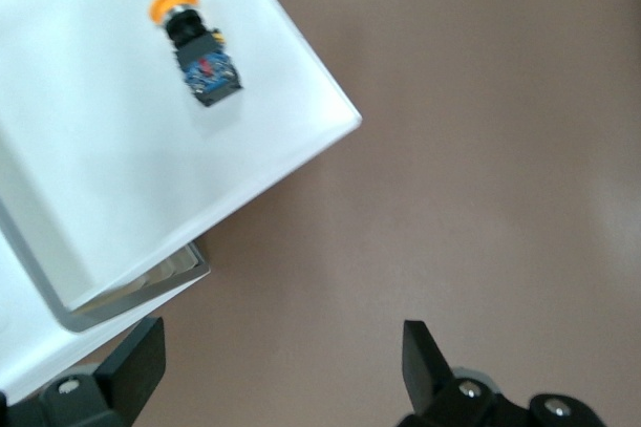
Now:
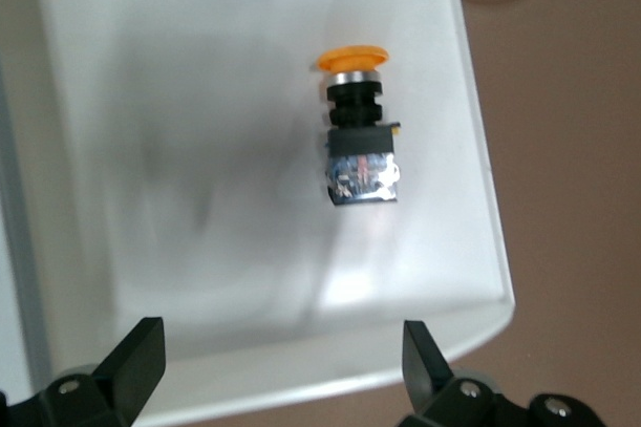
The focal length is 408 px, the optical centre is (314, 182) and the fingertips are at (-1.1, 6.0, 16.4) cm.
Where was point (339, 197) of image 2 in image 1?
[202, 95]
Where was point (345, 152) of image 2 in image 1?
[188, 60]
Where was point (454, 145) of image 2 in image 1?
[274, 35]
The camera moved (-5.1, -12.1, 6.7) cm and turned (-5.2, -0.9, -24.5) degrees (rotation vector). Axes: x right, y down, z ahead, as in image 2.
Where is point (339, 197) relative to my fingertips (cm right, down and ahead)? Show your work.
In image 1: (202, 95)
Lens distortion: small
Corrected for the turn = (202, 95) rotated by (5.2, 0.9, 24.5) degrees = (261, 18)
Parallax in y = 18 - 197 = -179 px
Pixels from centre = 18 - 182 = -164 px
Depth = (focal length * move down - pixels from centre * move ahead) / parallax = (408 * (-12.1) - (-164) * 6.7) / (-179) = (-4936.8 - (-1098.8)) / (-179) = -3838 / (-179) = 21.4 cm
Right of the camera = (x - centre x) * depth / focal length = (339 - 314) * 21.4 / 408 = 1.3 cm
Down from the camera = (y - centre y) * depth / focal length = (197 - 182) * 21.4 / 408 = 0.8 cm
From the fingertips = (right, down, depth) - fingertips = (1.3, 0.8, 21.4) - (-1.1, 6.0, 16.4) = (2.4, -5.2, 5.0) cm
Between the fingers? no
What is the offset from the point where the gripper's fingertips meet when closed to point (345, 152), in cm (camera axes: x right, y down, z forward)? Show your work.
In image 1: (188, 60)
Lens distortion: small
Corrected for the turn = (188, 60) rotated by (5.2, 0.9, 24.5) degrees = (262, -22)
Parallax in y = -22 - 152 = -174 px
Pixels from centre = -22 - 182 = -204 px
Depth = (focal length * move down - pixels from centre * move ahead) / parallax = (408 * (-12.1) - (-204) * 6.7) / (-174) = (-4936.8 - (-1366.8)) / (-174) = -3570 / (-174) = 20.5 cm
Right of the camera = (x - centre x) * depth / focal length = (345 - 314) * 20.5 / 408 = 1.6 cm
Down from the camera = (y - centre y) * depth / focal length = (152 - 182) * 20.5 / 408 = -1.5 cm
From the fingertips = (right, down, depth) - fingertips = (1.6, -1.5, 20.5) - (-1.1, 6.0, 16.4) = (2.7, -7.5, 4.1) cm
Between the fingers? no
